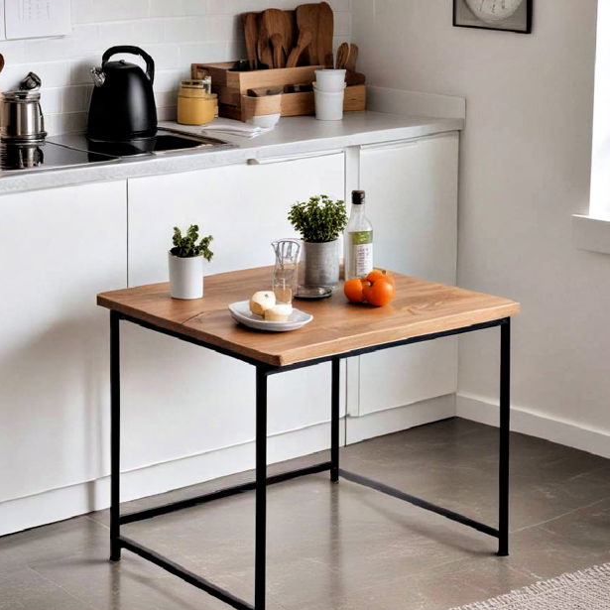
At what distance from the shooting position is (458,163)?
4940 mm

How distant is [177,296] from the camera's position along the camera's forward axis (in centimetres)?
368

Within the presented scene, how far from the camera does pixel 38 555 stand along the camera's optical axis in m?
3.88

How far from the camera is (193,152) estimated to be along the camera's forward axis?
4.20 meters

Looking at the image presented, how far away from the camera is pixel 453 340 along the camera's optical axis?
5039 millimetres

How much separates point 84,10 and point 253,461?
1.59 m

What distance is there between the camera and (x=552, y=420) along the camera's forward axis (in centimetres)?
480

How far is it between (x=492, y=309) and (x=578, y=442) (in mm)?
1240

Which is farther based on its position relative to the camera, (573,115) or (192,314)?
(573,115)

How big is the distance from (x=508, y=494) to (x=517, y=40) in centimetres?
163

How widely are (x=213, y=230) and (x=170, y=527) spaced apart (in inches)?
35.8

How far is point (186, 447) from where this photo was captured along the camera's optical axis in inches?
170

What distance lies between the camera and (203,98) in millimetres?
4722

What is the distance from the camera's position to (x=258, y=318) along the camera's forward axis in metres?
3.43

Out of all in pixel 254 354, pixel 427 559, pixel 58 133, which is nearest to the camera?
pixel 254 354

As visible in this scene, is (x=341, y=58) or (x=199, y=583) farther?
(x=341, y=58)

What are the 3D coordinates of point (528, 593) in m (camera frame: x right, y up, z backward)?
(0.59, -0.76, -3.66)

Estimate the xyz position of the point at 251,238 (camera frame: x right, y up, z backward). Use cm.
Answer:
(-17, 21, -435)

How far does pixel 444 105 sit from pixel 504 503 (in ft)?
5.46

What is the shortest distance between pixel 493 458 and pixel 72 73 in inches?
75.0

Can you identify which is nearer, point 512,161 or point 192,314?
point 192,314

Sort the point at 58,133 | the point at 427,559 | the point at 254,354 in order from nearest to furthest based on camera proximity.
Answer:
1. the point at 254,354
2. the point at 427,559
3. the point at 58,133

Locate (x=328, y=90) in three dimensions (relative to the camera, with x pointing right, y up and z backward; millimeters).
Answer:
(85, 763, -4908)
